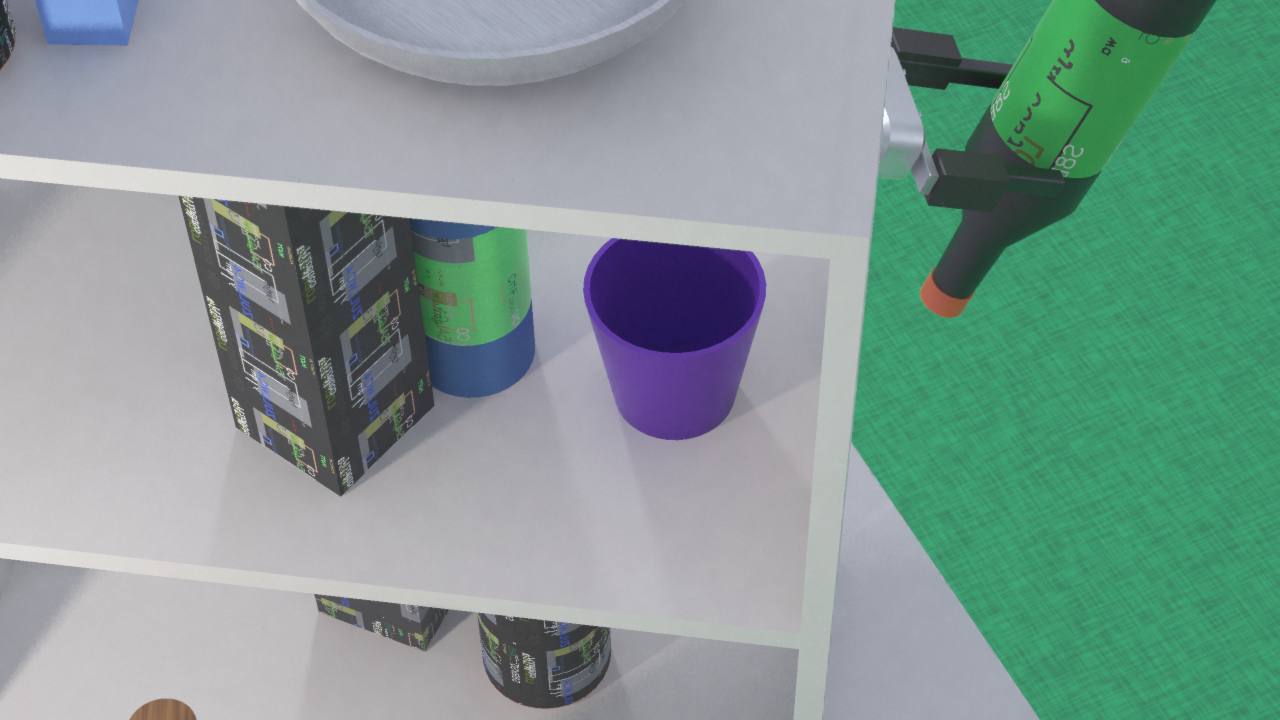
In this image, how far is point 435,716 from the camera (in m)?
1.30

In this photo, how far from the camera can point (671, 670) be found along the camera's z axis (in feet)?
4.33

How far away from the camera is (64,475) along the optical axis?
3.555ft

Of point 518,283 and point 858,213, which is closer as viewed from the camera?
point 858,213

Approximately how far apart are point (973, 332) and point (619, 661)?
1337mm

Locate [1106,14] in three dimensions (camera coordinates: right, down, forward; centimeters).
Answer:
(25.2, -18.7, 124.1)

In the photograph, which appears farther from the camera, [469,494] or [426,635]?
[426,635]

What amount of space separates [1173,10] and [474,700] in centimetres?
54.4

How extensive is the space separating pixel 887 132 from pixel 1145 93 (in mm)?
148

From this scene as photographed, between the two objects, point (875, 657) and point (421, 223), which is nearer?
point (421, 223)

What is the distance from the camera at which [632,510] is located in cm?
106.7

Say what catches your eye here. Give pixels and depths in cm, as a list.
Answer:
- cup (673, 319): 111.3 cm

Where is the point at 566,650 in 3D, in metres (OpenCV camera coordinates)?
(-0.040, 0.159, 1.258)

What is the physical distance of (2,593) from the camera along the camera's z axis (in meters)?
1.36

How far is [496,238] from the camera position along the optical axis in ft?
3.38

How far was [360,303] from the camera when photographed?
3.288 feet

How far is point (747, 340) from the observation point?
104.4 cm

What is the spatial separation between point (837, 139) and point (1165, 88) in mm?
2078
